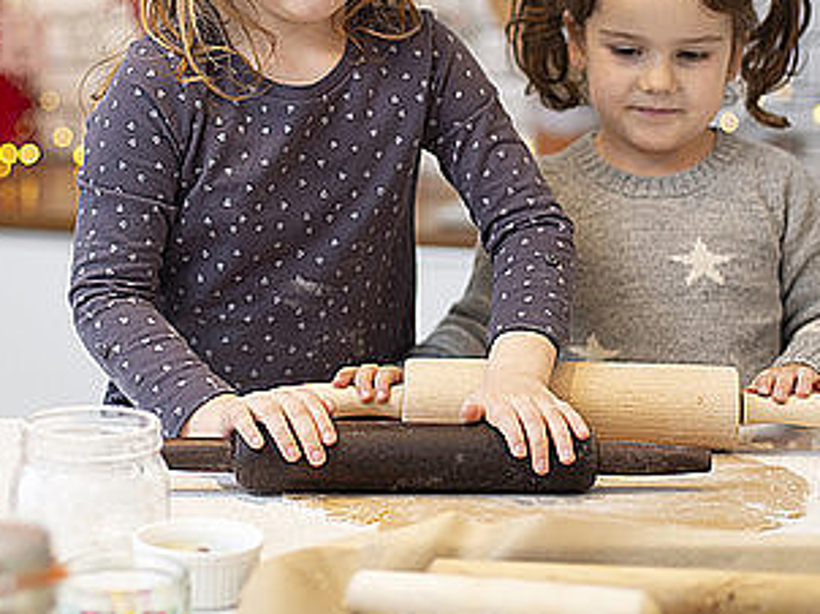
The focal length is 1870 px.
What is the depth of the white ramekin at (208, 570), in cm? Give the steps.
Endpoints: (132, 545), (263, 545)
Physical size ≈ 8.1 cm
Apparent size = 263 - 132 = 131 px
Distance = focal length × physical size / apparent size = 1870 × 8.1 / 131 = 115.6 cm
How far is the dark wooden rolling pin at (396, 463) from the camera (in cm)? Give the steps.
Endpoints: (162, 456), (710, 456)
Physical size ≈ 39.9 cm
Apparent size = 710 - 162 = 548 px
Distance = focal length × physical size / apparent size = 1870 × 39.9 / 548 = 136.2 cm
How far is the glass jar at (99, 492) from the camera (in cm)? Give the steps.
Endpoints: (10, 483), (169, 483)
Physical size ≈ 9.9 cm
Apparent size = 169 - 10 = 159 px
Distance = focal length × physical size / apparent size = 1870 × 9.9 / 159 = 116.4 cm
